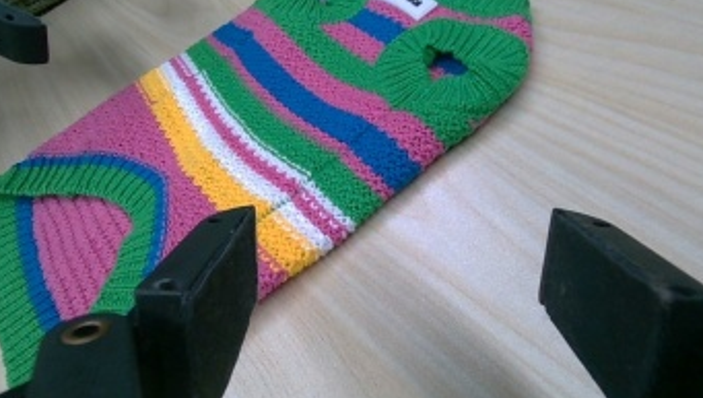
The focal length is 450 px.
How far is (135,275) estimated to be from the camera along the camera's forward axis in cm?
17.5

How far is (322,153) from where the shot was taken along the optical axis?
185 millimetres

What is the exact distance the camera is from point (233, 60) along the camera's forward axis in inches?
9.29

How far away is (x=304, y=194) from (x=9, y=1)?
1.026 feet

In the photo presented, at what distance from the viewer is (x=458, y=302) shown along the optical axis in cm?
14.9

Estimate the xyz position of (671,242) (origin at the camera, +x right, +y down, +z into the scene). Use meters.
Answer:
(0.102, 0.014, 0.141)

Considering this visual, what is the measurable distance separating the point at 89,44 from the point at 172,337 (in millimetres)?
309

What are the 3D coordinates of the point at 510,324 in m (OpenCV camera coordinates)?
(0.050, 0.040, 0.140)

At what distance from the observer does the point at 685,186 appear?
14.9 cm

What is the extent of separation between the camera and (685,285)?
65 mm

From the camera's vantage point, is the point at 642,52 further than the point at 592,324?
Yes

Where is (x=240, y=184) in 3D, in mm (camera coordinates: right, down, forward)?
(-47, -6, 189)

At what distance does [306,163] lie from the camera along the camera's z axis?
0.605 feet

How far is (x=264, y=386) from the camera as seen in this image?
15.0cm

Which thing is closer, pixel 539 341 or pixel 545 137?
pixel 539 341

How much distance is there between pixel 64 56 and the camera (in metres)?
0.305

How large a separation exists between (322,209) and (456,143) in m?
0.059

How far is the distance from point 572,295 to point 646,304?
0.021 metres

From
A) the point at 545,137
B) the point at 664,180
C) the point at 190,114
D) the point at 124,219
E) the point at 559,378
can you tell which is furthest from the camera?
the point at 190,114

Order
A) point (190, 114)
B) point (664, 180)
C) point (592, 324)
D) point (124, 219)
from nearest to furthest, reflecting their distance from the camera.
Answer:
point (592, 324) < point (664, 180) < point (124, 219) < point (190, 114)

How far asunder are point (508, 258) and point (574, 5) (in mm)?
134

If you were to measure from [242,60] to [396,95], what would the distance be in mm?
92

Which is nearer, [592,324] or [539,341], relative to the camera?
[592,324]
